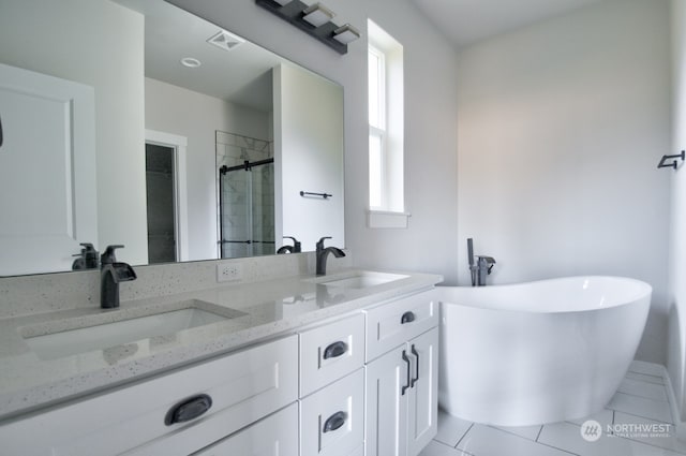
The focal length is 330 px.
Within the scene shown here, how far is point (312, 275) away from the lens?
5.60 feet

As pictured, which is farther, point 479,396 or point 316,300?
point 479,396

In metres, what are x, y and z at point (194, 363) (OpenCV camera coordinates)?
(-0.31, 0.29, 0.71)

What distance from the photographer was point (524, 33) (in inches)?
118

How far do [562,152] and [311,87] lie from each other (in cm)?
229

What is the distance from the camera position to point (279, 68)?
5.30 feet

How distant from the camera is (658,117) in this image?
246 cm

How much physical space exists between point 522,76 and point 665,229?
1.67 m

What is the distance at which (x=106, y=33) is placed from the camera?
1.07 metres

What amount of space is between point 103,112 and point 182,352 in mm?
847

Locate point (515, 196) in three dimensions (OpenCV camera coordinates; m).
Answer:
(1.59, -0.29, 3.08)

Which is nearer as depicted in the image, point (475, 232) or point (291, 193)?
point (291, 193)

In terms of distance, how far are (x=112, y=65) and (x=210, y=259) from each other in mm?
731

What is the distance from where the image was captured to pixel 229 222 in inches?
56.3

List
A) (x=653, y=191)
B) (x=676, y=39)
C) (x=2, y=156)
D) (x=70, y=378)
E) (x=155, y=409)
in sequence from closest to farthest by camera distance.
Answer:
(x=70, y=378)
(x=155, y=409)
(x=2, y=156)
(x=676, y=39)
(x=653, y=191)

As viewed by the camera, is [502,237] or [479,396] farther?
[502,237]

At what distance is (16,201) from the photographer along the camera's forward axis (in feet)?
2.95

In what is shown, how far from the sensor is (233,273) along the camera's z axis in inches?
54.9

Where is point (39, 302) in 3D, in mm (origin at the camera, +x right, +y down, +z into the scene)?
(-838, 204, 918)

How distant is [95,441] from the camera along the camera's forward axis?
561 mm

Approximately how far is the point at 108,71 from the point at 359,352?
124 centimetres

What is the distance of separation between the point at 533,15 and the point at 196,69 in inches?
114

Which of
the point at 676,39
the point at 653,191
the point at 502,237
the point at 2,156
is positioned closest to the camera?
the point at 2,156
